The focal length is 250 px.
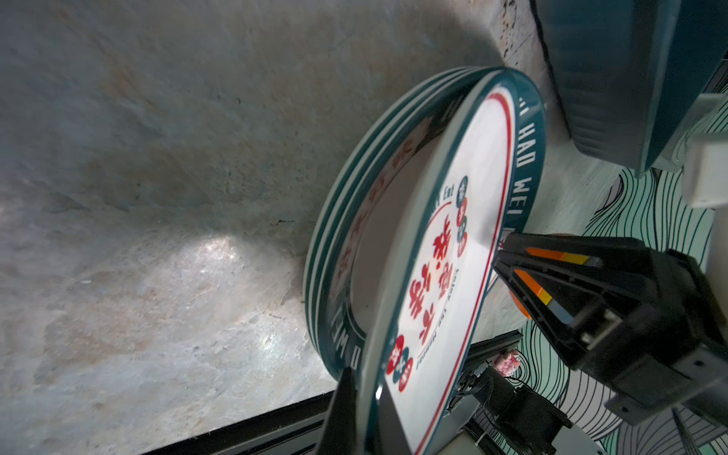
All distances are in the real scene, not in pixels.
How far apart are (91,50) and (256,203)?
61 mm

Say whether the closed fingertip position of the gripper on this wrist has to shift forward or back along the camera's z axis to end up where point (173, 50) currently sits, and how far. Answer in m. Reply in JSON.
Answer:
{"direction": "back", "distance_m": 0.017}

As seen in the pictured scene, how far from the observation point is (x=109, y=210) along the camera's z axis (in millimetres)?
84

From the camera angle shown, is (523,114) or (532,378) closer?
(523,114)

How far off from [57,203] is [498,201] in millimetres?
231

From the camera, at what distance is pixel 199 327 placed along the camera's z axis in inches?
4.73

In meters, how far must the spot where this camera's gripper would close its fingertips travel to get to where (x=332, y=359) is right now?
0.04

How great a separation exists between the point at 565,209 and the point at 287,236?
19.20 inches

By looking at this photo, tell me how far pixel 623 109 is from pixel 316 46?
0.732ft

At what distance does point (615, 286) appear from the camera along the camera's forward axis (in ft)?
0.47

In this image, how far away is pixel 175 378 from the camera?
0.407 ft

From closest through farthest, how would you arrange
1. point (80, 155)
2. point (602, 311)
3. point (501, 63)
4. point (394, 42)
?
point (80, 155), point (394, 42), point (602, 311), point (501, 63)

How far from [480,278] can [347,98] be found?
0.18m

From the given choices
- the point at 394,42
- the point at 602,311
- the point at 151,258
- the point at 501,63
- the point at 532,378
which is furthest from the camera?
the point at 532,378

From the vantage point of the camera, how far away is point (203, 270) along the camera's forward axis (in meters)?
0.11

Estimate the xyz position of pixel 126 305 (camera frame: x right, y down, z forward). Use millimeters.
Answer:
(-90, 26, 98)

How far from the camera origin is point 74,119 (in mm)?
71

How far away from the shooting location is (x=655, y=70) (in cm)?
13.7

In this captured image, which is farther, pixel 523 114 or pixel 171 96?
pixel 523 114

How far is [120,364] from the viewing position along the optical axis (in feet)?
0.35

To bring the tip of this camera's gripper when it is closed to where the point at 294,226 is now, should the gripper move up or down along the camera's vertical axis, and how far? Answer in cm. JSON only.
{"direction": "up", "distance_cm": 5.4}

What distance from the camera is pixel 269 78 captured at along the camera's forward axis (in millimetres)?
95

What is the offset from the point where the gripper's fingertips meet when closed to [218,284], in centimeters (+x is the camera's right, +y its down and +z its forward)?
(-6.4, -2.9, 2.3)

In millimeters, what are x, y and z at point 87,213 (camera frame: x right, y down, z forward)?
(-86, -6, 81)

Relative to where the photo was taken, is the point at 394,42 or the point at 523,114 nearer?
the point at 394,42

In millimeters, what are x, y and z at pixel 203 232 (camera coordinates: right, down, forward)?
(-63, -1, 104)

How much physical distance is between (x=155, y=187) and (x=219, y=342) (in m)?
0.08
